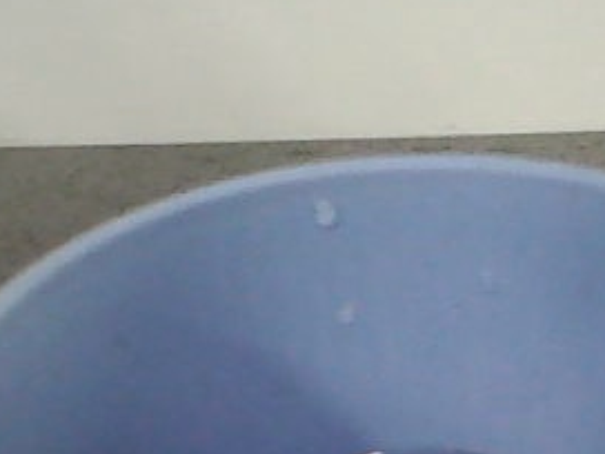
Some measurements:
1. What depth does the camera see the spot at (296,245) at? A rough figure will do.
0.12 m
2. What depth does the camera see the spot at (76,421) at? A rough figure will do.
0.11 m
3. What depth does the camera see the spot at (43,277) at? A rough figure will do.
0.11 m
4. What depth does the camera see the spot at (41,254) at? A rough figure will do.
0.38 m
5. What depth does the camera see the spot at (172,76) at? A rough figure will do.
0.43 m
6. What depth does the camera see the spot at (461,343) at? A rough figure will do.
0.12 m
